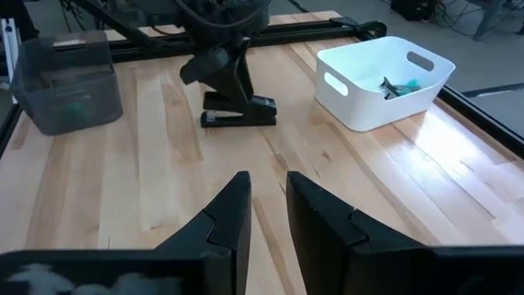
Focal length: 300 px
The white bin measures 225 millimeters across.
Measured from the camera, the white bin is 555 millimeters away.
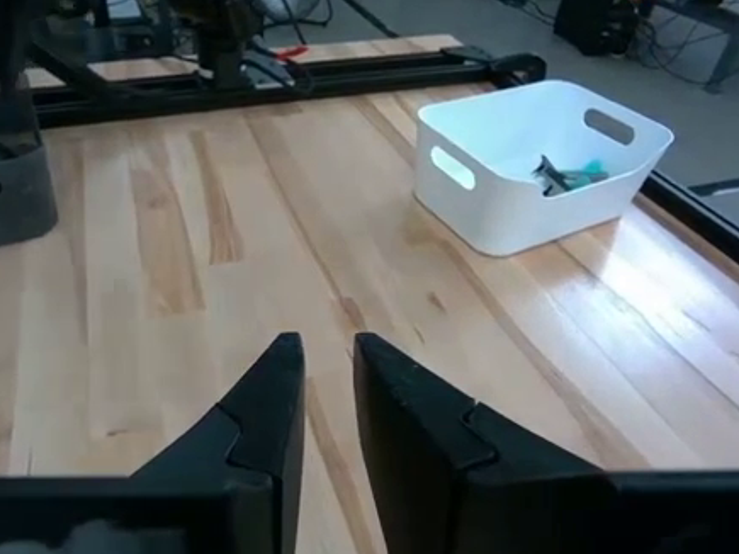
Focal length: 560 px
Measured from the camera, the white bin is 551 millimeters away.
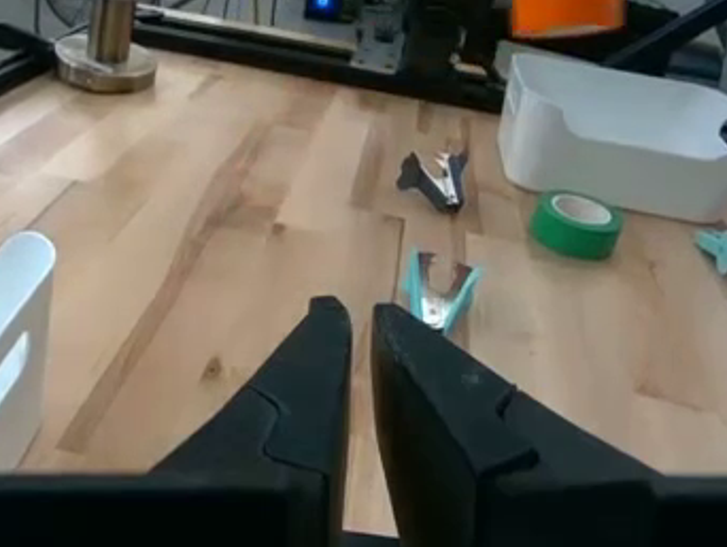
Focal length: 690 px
Measured from the camera, the green tape roll is 490 millimeters away.
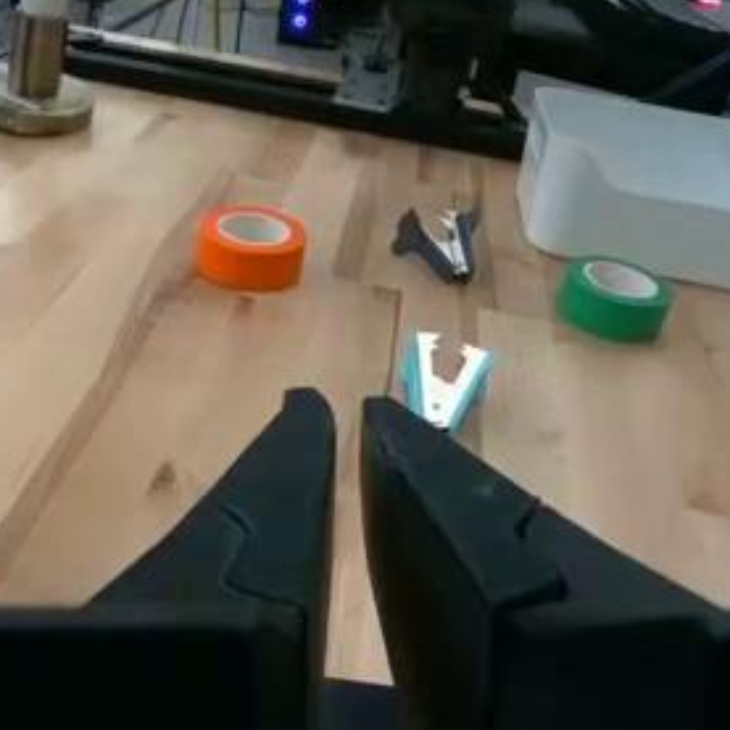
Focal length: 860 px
Measured from the camera, the white tray seen at (x=715, y=230) is 571 millimeters away.
